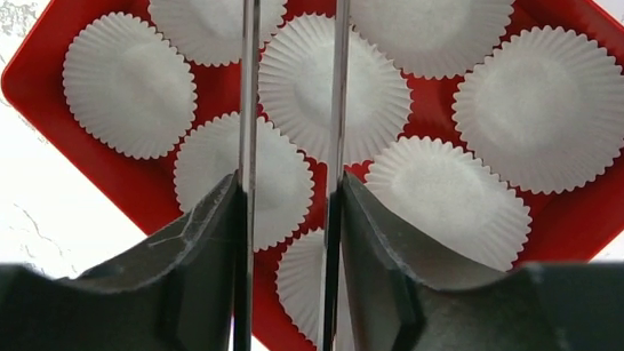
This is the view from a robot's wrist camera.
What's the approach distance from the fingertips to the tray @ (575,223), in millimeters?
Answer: 11 mm from the fingertips.
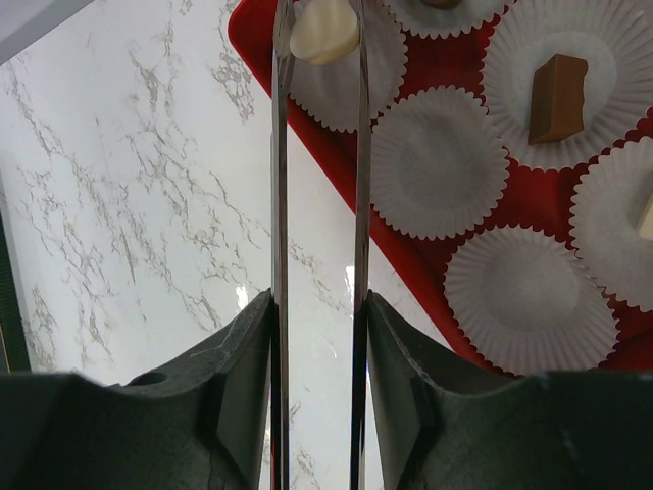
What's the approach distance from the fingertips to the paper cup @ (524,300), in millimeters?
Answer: 32 mm from the fingertips.
